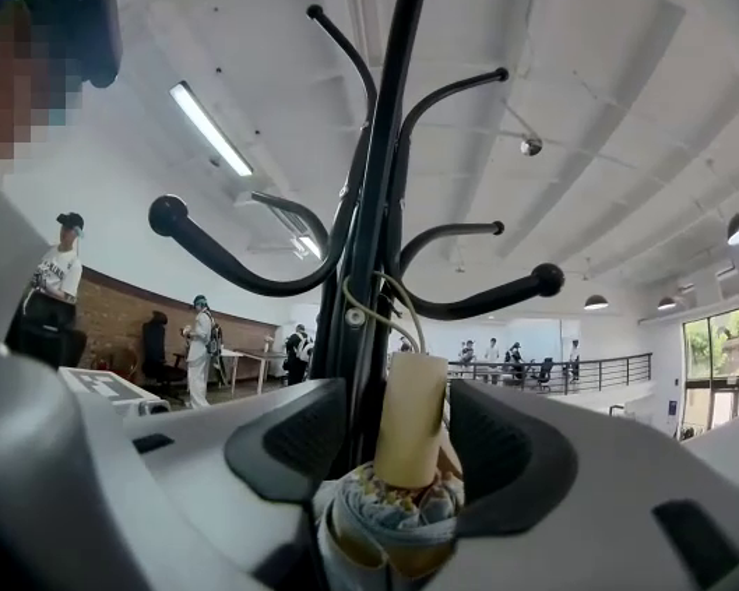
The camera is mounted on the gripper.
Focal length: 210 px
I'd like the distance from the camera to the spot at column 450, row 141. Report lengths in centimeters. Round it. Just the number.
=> 196
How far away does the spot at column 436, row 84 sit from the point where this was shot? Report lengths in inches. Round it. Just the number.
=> 53
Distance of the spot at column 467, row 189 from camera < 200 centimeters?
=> No.
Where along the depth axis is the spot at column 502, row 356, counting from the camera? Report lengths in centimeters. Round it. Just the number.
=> 440
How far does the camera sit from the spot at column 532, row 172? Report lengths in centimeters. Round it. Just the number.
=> 200
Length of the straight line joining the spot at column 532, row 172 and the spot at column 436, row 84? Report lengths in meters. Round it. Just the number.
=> 1.71
